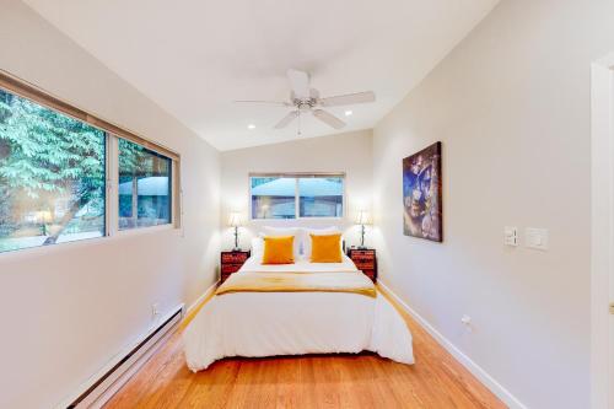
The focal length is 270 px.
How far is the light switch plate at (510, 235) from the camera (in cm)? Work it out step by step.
Edge pixels: (511, 226), (511, 246)
Real span ≈ 13.0 cm
Apparent span = 246 − 226 = 20 px
Distance from the camera = focal length × real span ÷ apparent span = 270 × 13.0 ÷ 20 = 175.5 cm
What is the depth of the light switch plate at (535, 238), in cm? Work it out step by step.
Edge pixels: (525, 238), (548, 238)
Real span ≈ 13.8 cm
Apparent span = 548 − 525 = 23 px
Distance from the camera = focal length × real span ÷ apparent span = 270 × 13.8 ÷ 23 = 162.0 cm
